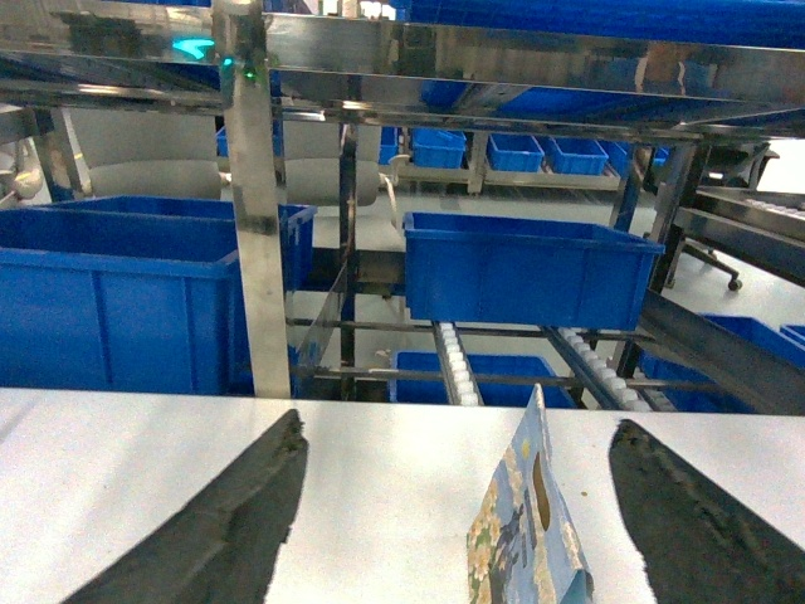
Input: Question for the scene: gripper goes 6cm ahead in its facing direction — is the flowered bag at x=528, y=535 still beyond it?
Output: yes
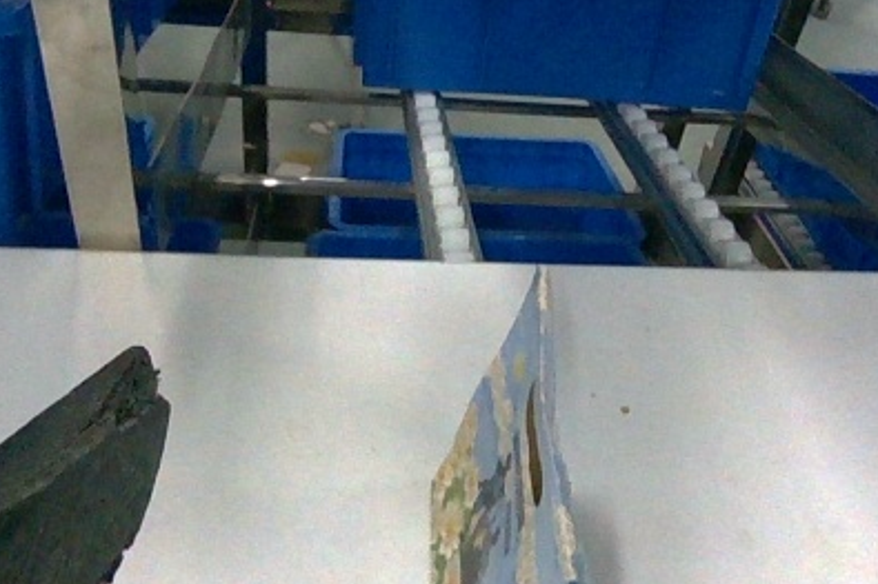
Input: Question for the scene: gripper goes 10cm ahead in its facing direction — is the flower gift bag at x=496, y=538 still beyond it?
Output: yes
